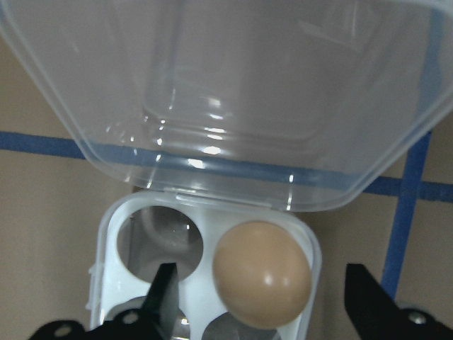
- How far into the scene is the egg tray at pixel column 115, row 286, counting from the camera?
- 15.6 cm
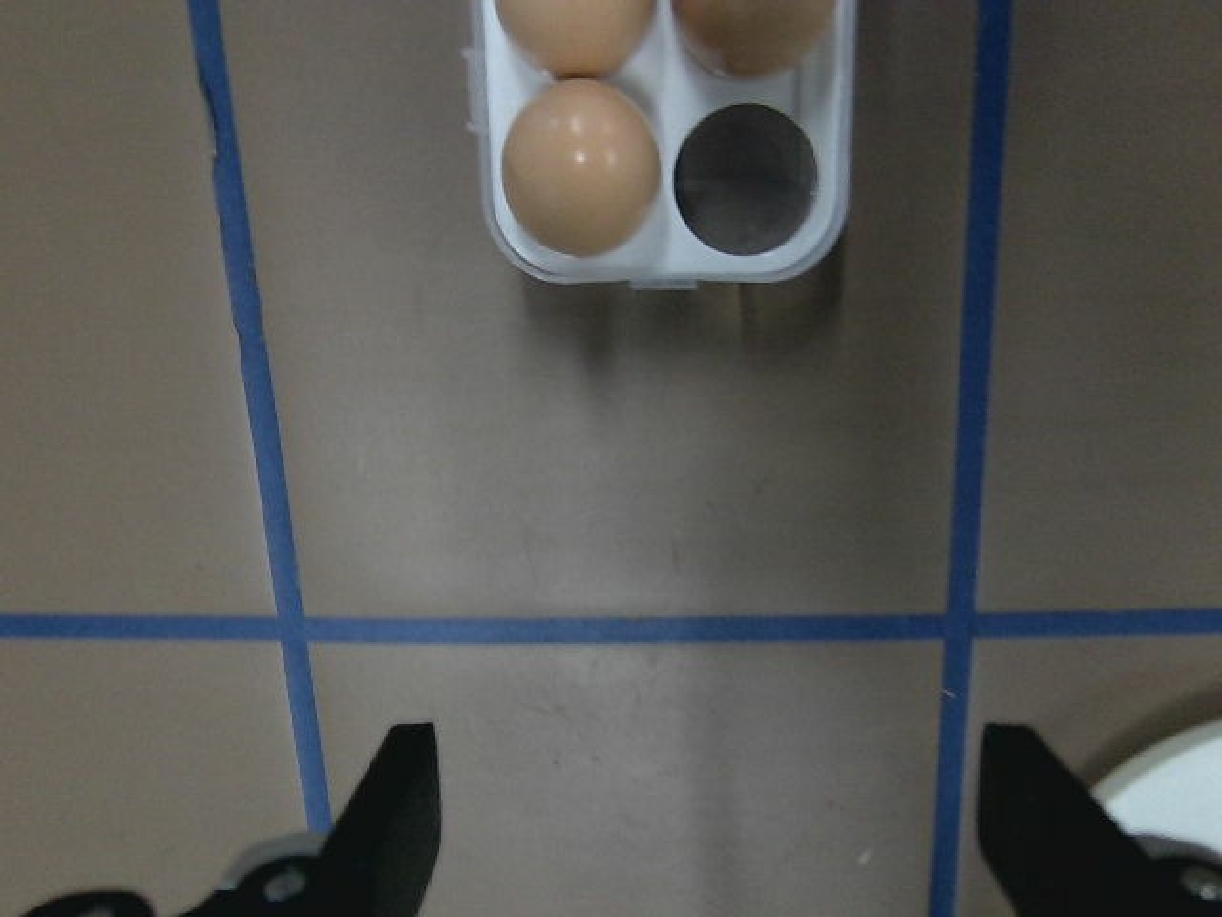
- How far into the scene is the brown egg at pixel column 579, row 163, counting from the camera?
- 23.4 cm
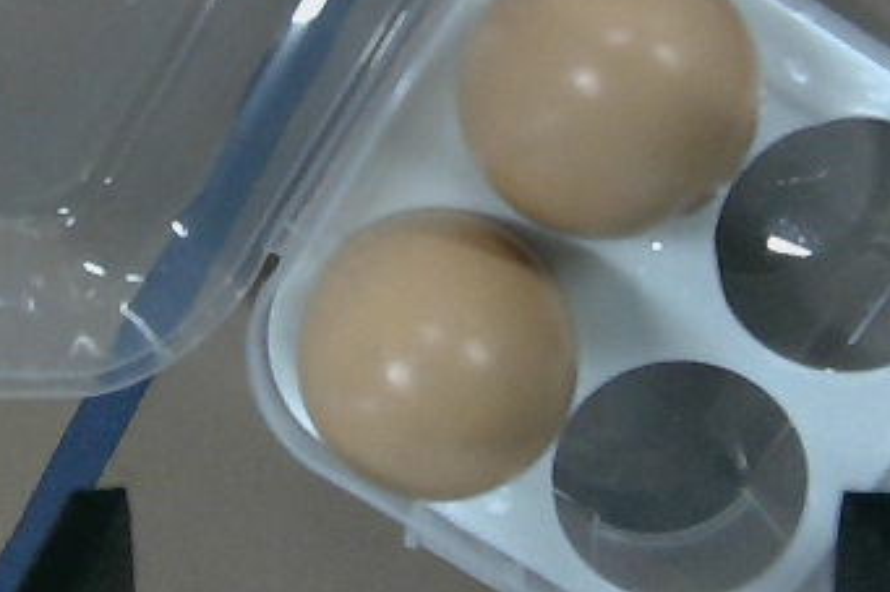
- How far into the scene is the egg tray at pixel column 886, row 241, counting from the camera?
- 21.1 cm
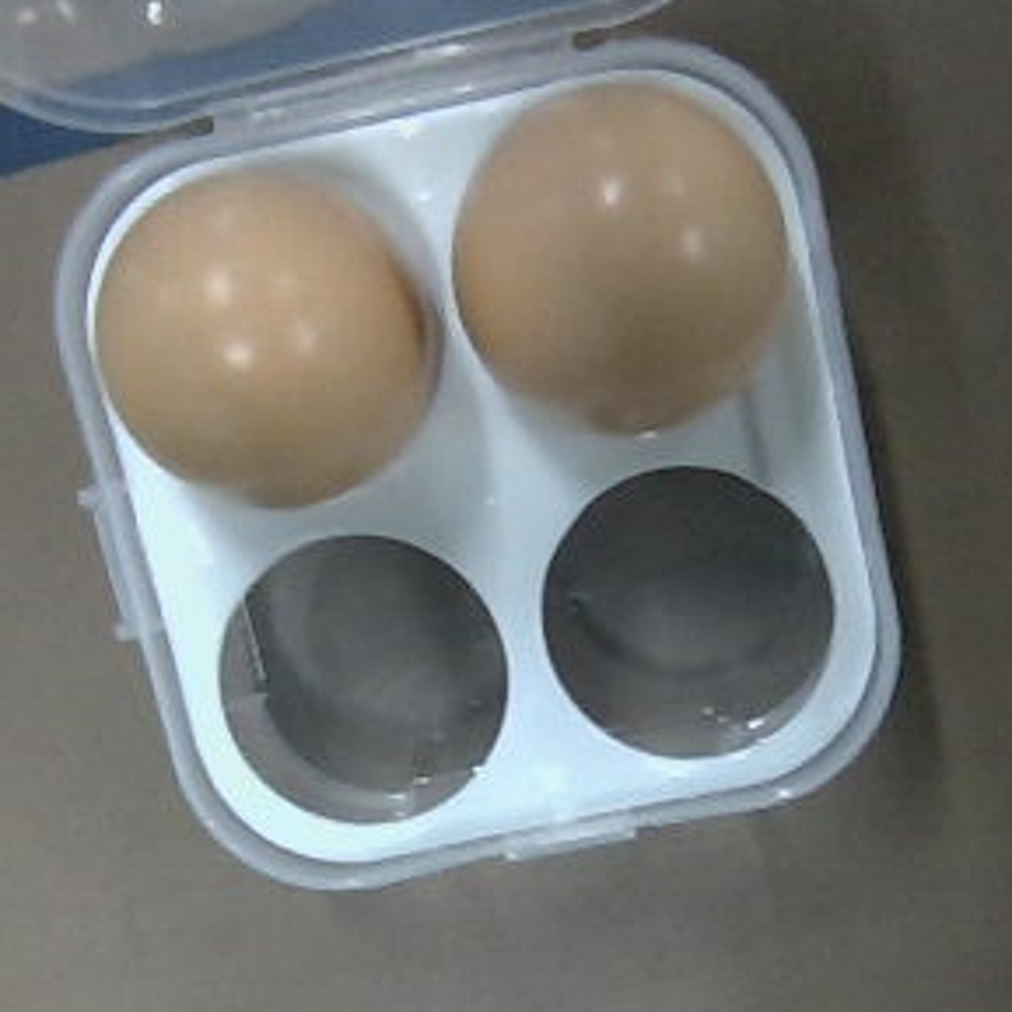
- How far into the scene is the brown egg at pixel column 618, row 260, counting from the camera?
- 19.0 cm
